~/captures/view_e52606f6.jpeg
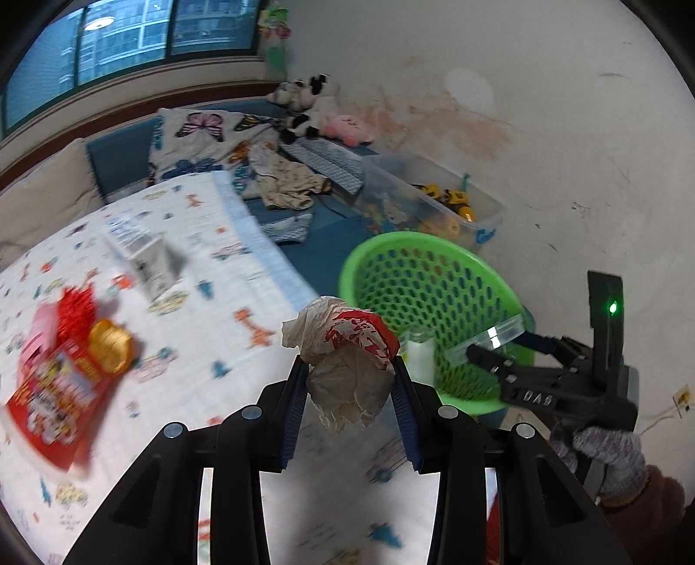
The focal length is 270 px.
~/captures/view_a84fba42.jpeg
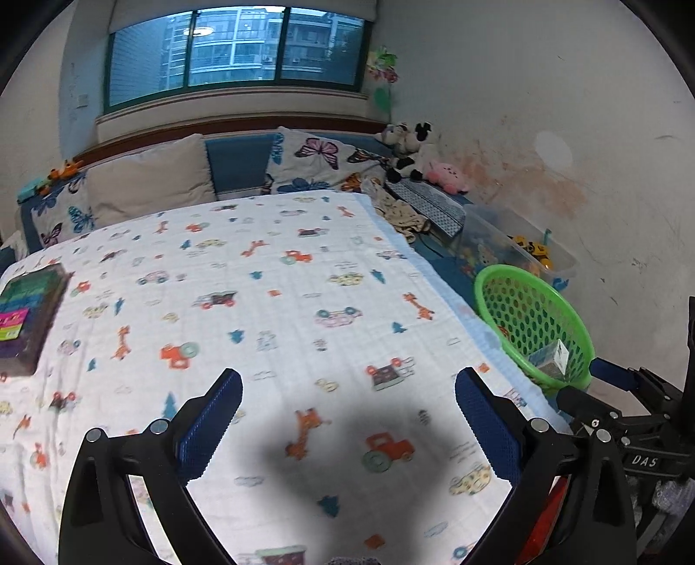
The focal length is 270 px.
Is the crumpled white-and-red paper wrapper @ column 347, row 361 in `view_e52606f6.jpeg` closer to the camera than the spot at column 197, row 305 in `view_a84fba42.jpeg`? Yes.
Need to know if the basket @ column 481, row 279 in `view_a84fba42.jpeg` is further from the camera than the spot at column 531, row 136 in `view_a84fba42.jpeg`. No.
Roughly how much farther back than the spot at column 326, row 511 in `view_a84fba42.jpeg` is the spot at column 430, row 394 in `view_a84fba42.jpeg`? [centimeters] 9.1 cm.
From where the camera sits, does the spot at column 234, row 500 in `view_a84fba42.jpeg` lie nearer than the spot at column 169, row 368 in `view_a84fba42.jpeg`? Yes.
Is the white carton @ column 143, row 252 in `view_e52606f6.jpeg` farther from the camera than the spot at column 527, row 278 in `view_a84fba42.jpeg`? No.
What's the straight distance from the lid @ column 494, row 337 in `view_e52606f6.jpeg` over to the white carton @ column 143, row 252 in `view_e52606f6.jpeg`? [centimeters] 34.9 cm.
